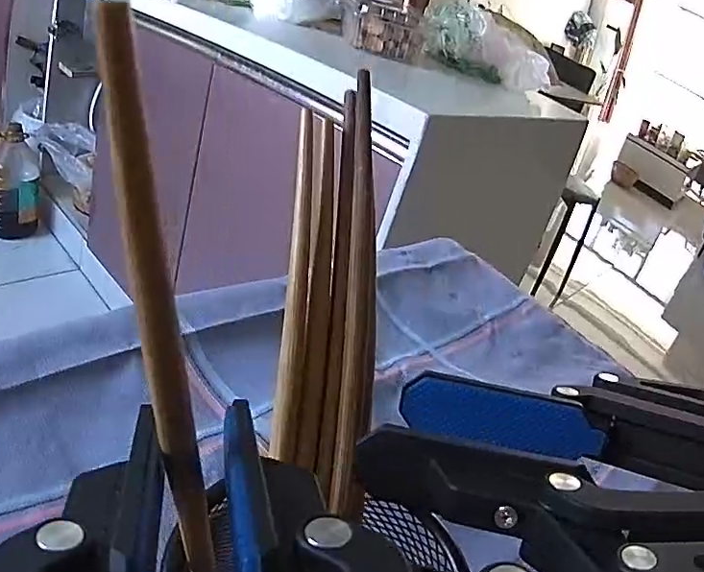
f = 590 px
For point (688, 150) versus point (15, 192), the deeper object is point (688, 150).
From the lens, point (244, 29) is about 0.85 meters away.
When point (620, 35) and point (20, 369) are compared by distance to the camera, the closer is point (20, 369).
